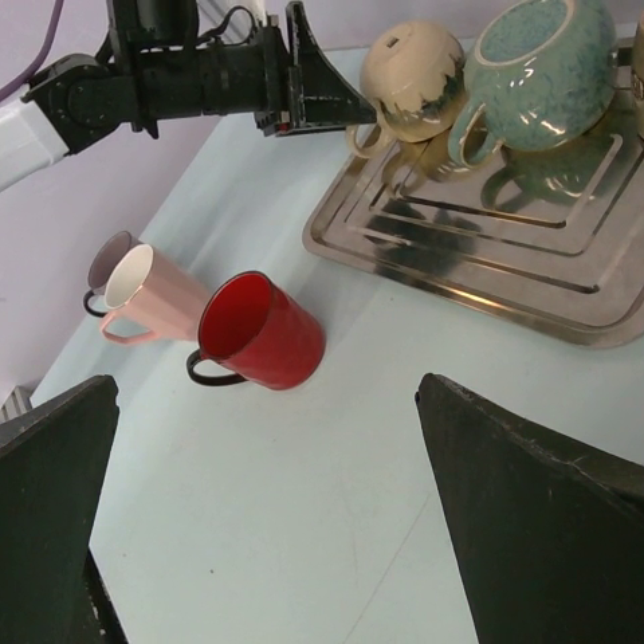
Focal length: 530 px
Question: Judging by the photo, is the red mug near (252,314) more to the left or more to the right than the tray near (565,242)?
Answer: left

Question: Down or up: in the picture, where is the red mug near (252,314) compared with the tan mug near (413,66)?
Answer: down

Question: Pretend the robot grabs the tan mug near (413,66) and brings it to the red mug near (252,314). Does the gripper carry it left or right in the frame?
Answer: left

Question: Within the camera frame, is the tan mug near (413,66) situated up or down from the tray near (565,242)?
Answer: up

